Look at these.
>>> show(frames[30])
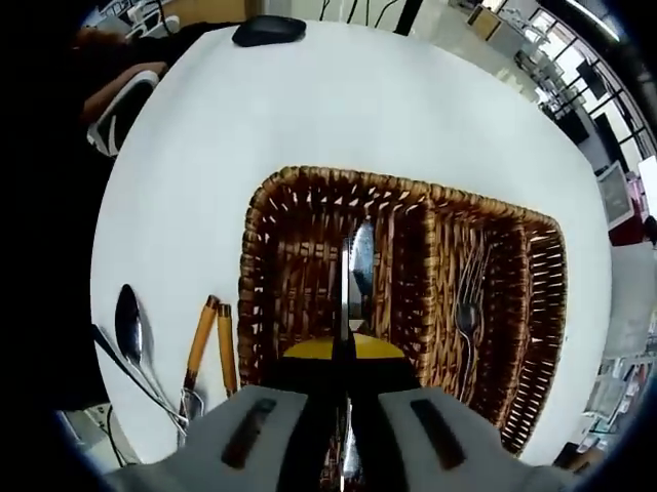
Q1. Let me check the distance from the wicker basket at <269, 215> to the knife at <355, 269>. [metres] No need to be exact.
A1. The distance is about 0.06 metres.

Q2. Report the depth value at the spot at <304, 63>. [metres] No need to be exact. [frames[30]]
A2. Estimated at 0.18 metres.

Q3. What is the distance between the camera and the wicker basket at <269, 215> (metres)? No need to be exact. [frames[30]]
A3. Close to 0.10 metres.

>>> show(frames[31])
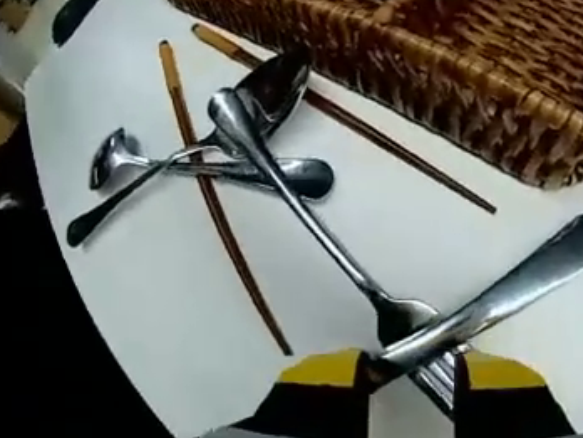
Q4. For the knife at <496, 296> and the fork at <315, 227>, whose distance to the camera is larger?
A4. the fork

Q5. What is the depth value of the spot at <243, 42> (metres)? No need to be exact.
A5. The spot at <243, 42> sits about 0.21 metres away.

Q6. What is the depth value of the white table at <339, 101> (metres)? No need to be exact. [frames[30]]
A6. I'd say 0.17 metres.

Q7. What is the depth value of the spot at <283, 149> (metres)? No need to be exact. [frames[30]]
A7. 0.15 metres from the camera.

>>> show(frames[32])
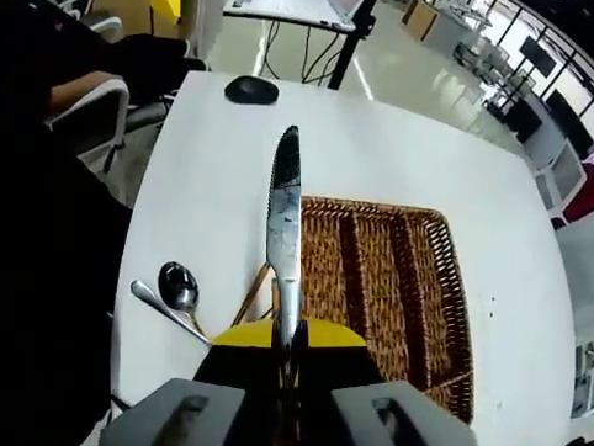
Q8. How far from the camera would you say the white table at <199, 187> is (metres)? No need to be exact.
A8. About 0.35 metres from the camera.

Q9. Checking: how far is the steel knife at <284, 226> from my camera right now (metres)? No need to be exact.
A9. It's about 0.12 metres away.

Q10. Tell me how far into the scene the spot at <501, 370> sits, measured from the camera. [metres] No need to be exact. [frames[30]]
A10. That's 0.11 metres.

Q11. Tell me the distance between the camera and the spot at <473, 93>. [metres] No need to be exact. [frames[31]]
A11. Looks like 0.10 metres.

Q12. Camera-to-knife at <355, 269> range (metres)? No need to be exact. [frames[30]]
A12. 0.13 metres.

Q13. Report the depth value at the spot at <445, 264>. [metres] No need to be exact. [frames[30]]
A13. Looks like 0.15 metres.

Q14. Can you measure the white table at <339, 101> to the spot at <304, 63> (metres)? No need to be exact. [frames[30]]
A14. Somewhere around 0.08 metres.

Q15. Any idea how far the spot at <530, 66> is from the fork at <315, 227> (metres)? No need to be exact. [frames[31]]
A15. That's roughly 0.13 metres.

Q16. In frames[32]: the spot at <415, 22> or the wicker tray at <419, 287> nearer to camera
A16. Should be the wicker tray at <419, 287>.

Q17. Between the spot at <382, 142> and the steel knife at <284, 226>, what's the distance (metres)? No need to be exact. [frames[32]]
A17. Roughly 0.44 metres in a straight line.

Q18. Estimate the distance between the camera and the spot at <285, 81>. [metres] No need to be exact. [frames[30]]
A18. That's 0.17 metres.

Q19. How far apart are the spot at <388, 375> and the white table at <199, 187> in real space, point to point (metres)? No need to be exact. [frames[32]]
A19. Just about 0.36 metres.

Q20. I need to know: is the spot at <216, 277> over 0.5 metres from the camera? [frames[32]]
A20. Nope.

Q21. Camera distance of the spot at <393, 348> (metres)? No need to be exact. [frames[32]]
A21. Depth: 0.30 metres.

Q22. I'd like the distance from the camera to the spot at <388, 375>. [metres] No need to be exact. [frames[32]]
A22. 0.28 metres or so.

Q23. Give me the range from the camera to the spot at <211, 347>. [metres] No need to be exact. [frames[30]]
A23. Roughly 0.12 metres.

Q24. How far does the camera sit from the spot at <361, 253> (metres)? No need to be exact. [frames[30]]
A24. The spot at <361, 253> sits about 0.14 metres away.

